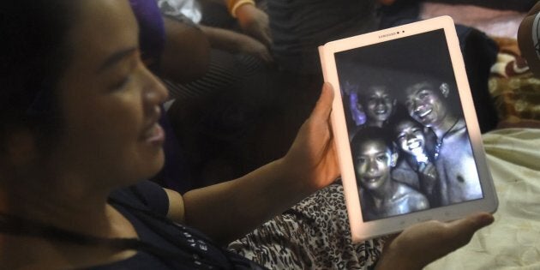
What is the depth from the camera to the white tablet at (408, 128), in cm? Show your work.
Edges: (383, 29), (426, 221)
Real span across the line of sight ~ 20.1 cm
Apparent span = sqrt((426 - 383)**2 + (221 - 29)**2) = 197 px
Focal length ~ 560 px
Depth = focal length * real span / apparent span = 560 * 20.1 / 197 = 57.1 cm
